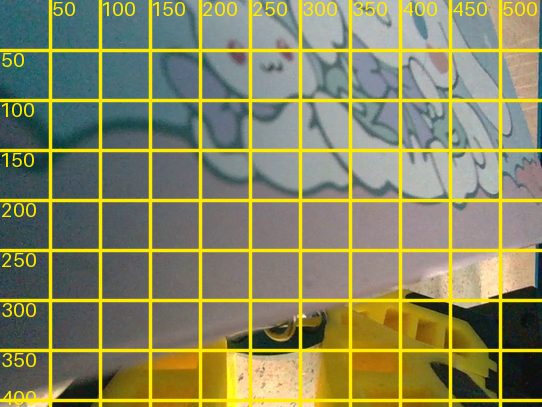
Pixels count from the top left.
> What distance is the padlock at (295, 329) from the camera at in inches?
3.7 inches
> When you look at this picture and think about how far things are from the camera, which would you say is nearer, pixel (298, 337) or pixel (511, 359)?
pixel (298, 337)
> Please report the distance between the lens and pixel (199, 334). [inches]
2.3 inches
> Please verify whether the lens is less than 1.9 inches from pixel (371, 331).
no
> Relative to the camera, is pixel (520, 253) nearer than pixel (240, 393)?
no
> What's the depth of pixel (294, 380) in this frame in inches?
7.2 inches
